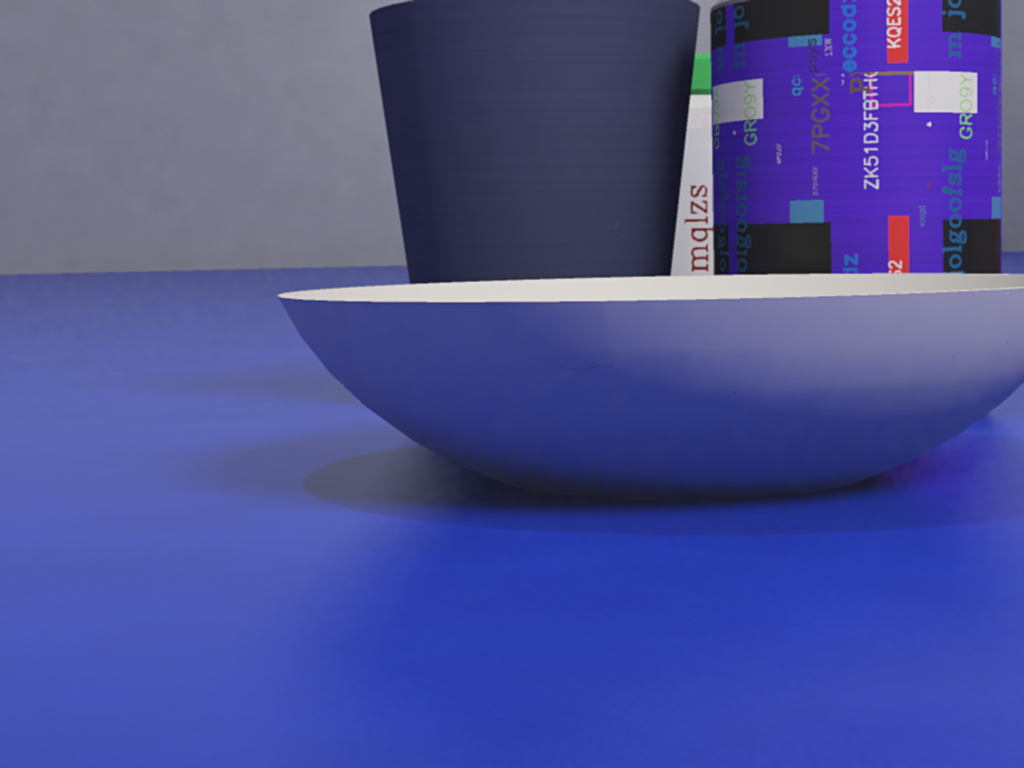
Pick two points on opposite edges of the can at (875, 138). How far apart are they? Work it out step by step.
Actual size ≈ 7.2 cm
Endpoints: (712, 138), (1001, 138)
Size in pixels = 1001 - 712 = 289 px
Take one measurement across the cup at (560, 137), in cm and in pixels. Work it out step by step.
Actual size ≈ 8.1 cm
Endpoints: (388, 143), (686, 133)
Size in pixels = √((686 - 388)² + (143 - 133)²) = 298 px
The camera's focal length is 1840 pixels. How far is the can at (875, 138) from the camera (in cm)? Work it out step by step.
Distance from the camera = focal length × actual size / size in pixels = 1840 × 7.2 / 289 = 45.8 cm
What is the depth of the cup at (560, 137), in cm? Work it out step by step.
Distance from the camera = focal length × actual size / size in pixels = 1840 × 8.1 / 298 = 50.0 cm
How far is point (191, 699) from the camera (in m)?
0.195
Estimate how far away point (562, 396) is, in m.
0.303
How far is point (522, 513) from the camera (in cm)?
32.1
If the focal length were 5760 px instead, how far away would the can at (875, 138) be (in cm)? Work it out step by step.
Distance from the camera = focal length × actual size / size in pixels = 5760 × 7.2 / 289 = 143.5 cm
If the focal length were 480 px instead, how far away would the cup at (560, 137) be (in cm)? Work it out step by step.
Distance from the camera = focal length × actual size / size in pixels = 480 × 8.1 / 298 = 13.0 cm
